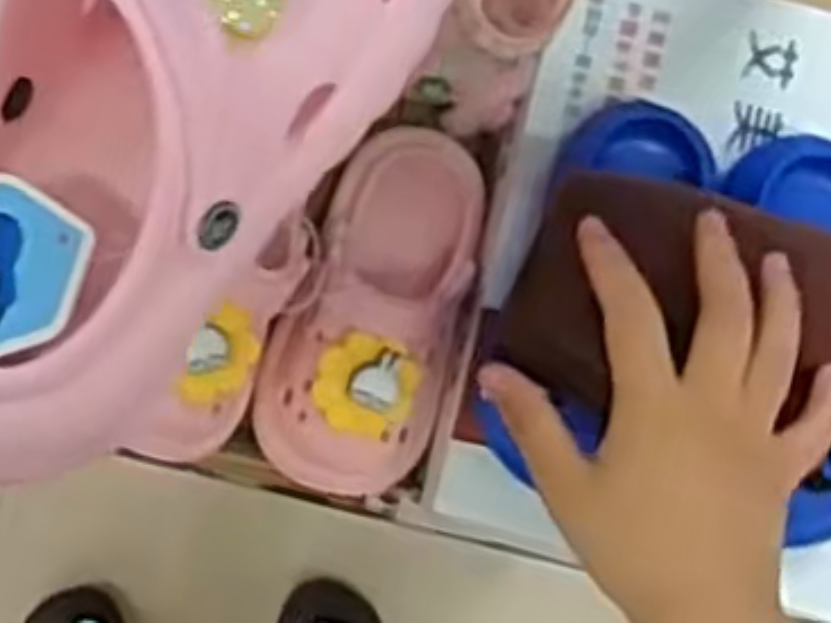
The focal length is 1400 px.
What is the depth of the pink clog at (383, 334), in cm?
68.1
